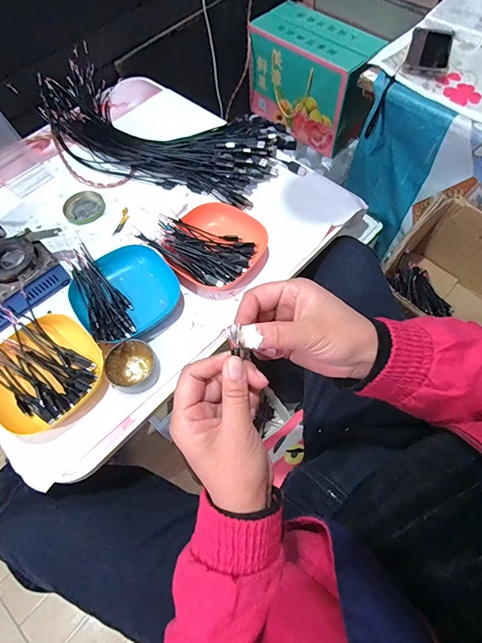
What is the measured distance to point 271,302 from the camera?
0.301 metres

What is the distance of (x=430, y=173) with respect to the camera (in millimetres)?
755

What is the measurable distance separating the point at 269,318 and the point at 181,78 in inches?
35.20

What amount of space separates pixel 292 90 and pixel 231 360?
961 millimetres

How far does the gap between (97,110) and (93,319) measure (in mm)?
496

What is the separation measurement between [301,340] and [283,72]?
95.3 centimetres

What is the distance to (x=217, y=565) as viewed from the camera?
0.263m

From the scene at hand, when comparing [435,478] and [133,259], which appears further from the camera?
[133,259]

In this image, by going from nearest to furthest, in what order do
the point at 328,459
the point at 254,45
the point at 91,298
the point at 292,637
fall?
the point at 292,637
the point at 328,459
the point at 91,298
the point at 254,45

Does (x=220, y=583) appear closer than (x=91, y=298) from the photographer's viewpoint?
Yes

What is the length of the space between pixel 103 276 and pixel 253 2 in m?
0.852

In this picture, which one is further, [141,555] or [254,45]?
[254,45]

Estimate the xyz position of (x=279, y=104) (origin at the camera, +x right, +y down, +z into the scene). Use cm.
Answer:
(11.0, -61.7, 102.8)

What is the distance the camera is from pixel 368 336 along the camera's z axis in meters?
0.293

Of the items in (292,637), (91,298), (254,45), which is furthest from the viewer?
(254,45)

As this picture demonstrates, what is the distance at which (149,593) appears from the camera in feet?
1.373

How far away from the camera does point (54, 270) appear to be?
0.515 m

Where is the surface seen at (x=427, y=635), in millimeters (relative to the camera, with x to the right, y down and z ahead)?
(91, 154, 177)

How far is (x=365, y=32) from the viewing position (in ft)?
2.915

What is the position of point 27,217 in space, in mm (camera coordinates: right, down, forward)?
(-359, -175, 607)

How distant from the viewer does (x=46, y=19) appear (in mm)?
638

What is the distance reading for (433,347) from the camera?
1.009 feet

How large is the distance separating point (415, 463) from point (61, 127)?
2.588 ft
